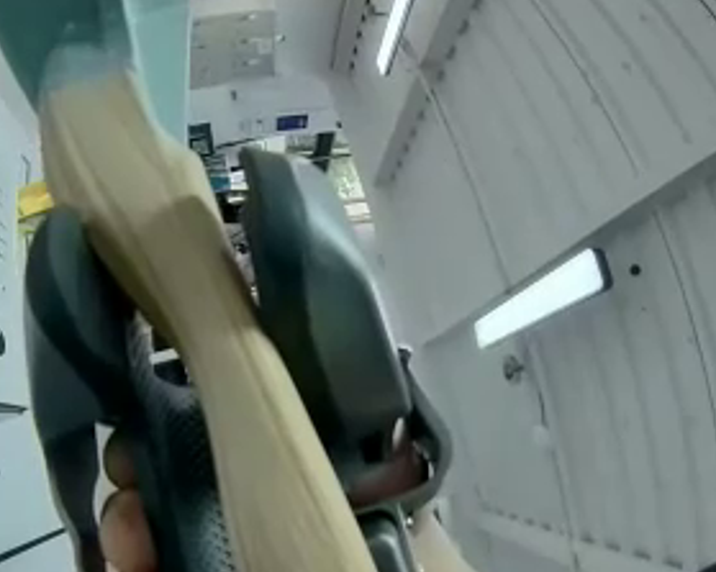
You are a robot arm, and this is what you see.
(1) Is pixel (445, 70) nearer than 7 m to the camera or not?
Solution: Yes
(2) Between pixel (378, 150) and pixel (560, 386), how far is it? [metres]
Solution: 2.71
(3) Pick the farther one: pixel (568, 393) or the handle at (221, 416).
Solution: pixel (568, 393)
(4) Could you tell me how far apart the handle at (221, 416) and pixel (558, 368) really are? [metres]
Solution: 2.50
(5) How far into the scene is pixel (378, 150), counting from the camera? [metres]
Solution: 3.84
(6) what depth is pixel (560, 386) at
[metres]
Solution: 2.18
